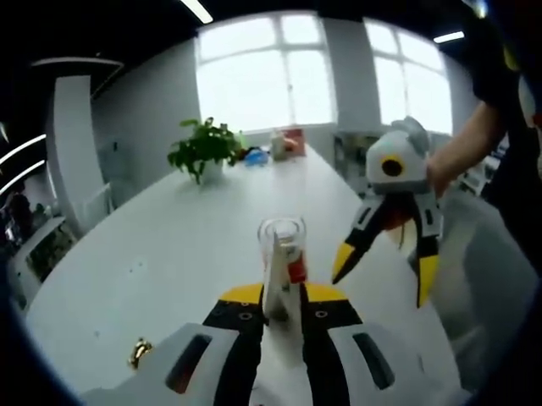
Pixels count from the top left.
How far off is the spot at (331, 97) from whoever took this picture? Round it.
approximately 199 cm

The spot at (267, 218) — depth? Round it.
approximately 49 cm

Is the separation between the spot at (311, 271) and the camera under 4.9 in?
nope

